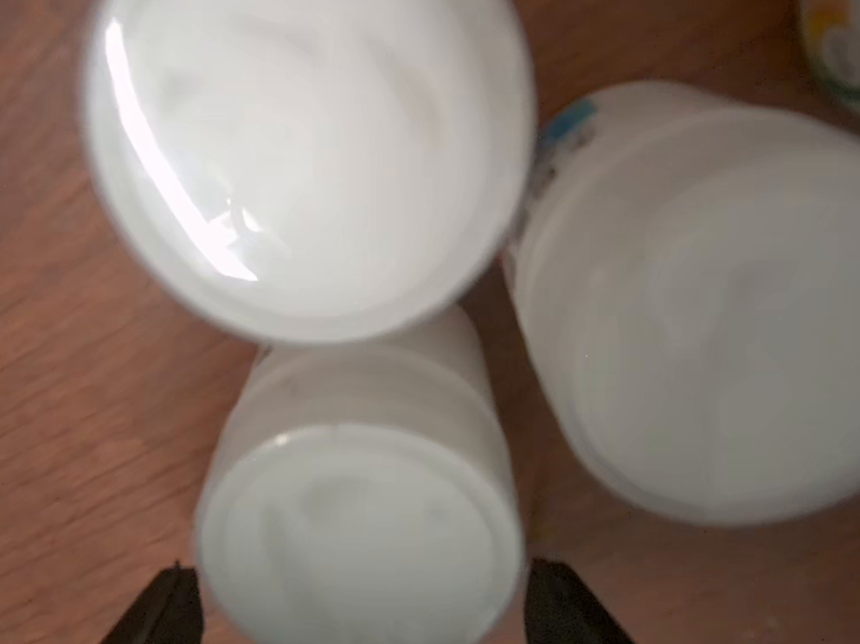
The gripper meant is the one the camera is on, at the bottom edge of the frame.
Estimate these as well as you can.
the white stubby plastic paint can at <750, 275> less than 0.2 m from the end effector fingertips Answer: Yes.
